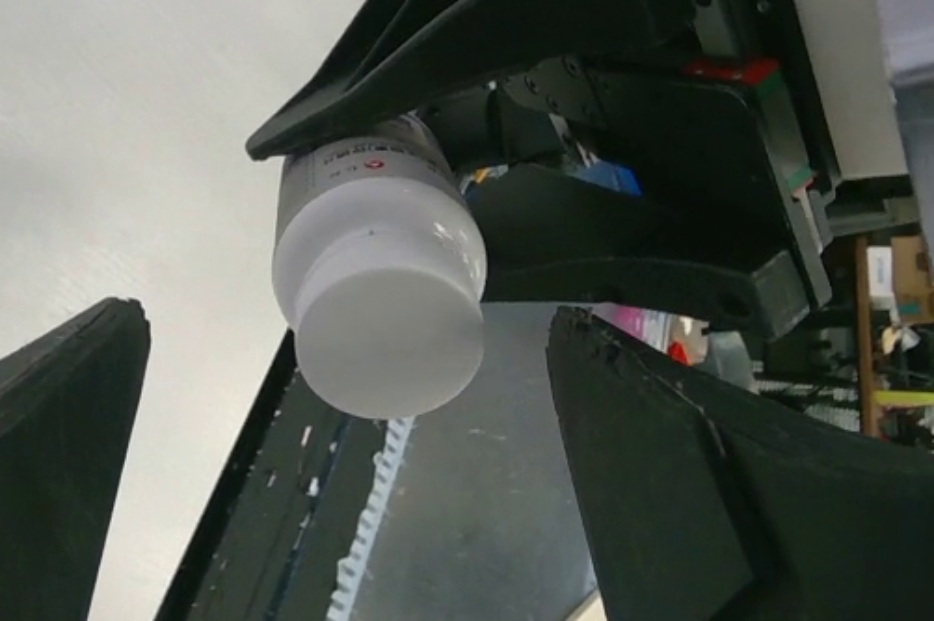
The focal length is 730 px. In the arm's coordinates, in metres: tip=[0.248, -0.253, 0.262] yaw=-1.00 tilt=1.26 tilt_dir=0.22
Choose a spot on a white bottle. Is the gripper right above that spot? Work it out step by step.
White bottle: at (382, 255)
Where the gripper would land: (344, 310)
Offset right in the picture: about -0.002 m
Offset up in the picture: about 0.010 m
Picture right, in the arm's axes = (cos(yaw), sin(yaw)) = (cos(-1.00), sin(-1.00)) = (0.540, -0.841)
Picture up, in the arm's axes = (-sin(yaw), cos(yaw)) = (0.841, 0.540)
Move = offset right * picture right + offset up * picture up = -0.002 * (0.540, -0.841) + 0.010 * (0.841, 0.540) = (0.007, 0.007) m
Goal = tip + move = (0.248, -0.253) + (0.007, 0.007) = (0.255, -0.246) m
Distance to move = sqrt(0.007^2 + 0.007^2) = 0.010 m
Lined up (within 0.02 m)? 0.010 < 0.02, so yes
